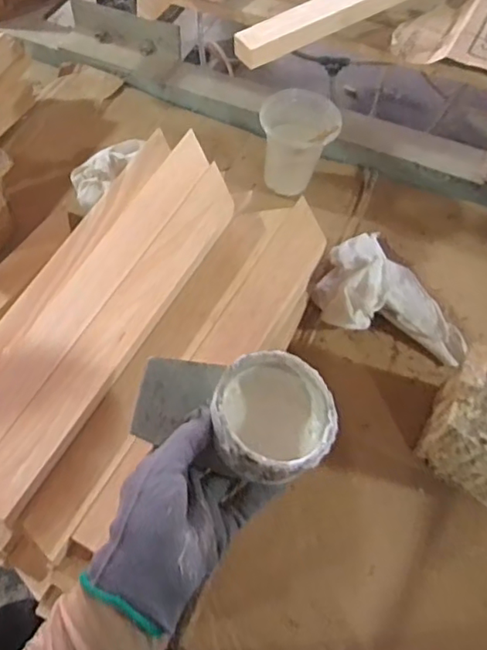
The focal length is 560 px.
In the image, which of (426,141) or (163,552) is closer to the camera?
(163,552)

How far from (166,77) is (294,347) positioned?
552 mm

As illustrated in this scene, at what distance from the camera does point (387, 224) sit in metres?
0.94

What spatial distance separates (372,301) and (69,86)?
69.5 cm

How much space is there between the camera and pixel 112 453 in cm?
55.1

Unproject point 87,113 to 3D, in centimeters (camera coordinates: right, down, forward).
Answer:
(-29.3, -39.9, 97.3)

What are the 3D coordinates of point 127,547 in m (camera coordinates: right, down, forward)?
(-0.076, 0.130, 0.377)

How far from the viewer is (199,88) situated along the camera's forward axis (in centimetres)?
98.8

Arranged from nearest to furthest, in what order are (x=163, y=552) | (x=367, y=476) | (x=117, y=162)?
1. (x=163, y=552)
2. (x=367, y=476)
3. (x=117, y=162)

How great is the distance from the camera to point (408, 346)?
2.733 ft

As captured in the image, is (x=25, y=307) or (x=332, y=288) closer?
(x=25, y=307)

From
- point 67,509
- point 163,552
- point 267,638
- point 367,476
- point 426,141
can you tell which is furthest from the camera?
point 426,141

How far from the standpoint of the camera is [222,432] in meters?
0.43

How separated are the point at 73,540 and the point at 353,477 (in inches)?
13.49

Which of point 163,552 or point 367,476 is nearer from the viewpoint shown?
point 163,552

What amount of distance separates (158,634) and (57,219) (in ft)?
2.08

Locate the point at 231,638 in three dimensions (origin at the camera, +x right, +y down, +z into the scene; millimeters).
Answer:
(-25, 305, 673)

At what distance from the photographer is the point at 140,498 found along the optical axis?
15.54 inches

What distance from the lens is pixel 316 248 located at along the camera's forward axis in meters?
0.69

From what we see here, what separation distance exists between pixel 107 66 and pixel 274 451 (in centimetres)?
87.3

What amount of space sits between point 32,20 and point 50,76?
21.3 cm

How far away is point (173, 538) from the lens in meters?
0.39

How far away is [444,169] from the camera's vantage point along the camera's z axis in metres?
0.93
